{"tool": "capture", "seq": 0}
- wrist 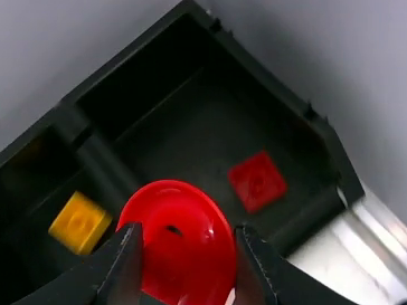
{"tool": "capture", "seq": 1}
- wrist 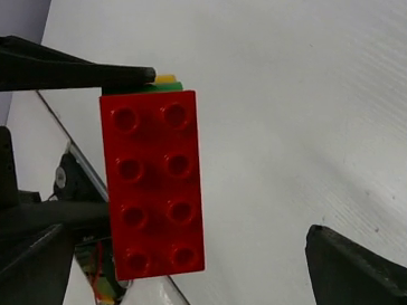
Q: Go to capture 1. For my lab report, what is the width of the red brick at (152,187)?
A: 1.2 inches
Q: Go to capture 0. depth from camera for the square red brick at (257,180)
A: 12.7 inches
